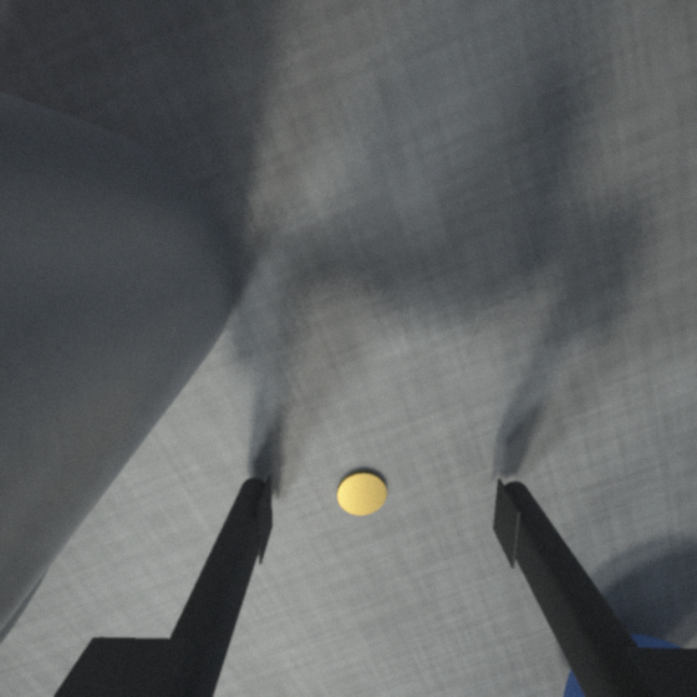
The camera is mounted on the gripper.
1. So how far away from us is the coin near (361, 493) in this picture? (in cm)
approximately 15.6 centimeters
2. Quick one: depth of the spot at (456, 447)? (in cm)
approximately 15.5 centimeters
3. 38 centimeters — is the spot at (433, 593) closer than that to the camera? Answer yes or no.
yes
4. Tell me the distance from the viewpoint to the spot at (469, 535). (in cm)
approximately 16.7 centimeters
